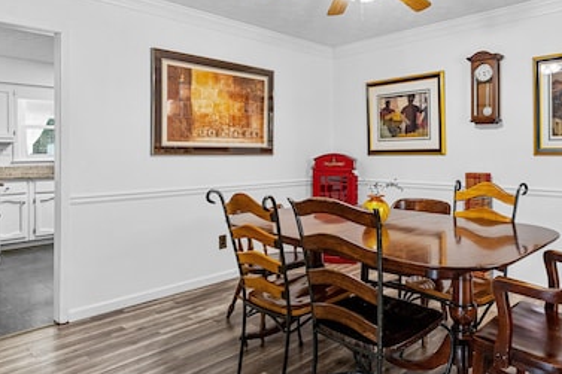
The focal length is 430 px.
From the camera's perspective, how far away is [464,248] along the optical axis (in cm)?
174

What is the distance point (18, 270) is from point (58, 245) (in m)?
2.06

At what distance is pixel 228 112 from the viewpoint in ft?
13.6

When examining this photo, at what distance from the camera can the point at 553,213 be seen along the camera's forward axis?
3.18m

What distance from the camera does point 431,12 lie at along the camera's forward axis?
3527 mm

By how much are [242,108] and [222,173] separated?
663 millimetres

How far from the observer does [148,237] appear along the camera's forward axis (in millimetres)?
3743

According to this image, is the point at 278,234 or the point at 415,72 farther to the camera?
the point at 415,72

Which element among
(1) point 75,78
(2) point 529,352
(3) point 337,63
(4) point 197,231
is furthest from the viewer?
(3) point 337,63

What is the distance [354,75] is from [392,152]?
104 centimetres

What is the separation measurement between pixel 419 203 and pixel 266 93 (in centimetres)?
209

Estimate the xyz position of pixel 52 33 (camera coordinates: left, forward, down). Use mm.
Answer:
(1566, 3235, -1095)

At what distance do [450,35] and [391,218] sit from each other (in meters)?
2.24

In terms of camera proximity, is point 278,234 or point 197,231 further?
point 197,231

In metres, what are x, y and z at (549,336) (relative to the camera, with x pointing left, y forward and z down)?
(-1.06, 1.57, 0.59)

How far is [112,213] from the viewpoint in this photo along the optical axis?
11.7 feet

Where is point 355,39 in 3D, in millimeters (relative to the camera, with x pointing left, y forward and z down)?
(-841, 4556, -1648)

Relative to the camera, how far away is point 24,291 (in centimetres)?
425

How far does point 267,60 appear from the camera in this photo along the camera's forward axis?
14.4 feet

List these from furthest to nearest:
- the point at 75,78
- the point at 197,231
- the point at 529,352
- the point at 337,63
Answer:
1. the point at 337,63
2. the point at 197,231
3. the point at 75,78
4. the point at 529,352

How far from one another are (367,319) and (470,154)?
8.16 ft

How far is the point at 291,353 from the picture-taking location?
2679 millimetres

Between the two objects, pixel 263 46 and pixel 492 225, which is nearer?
pixel 492 225
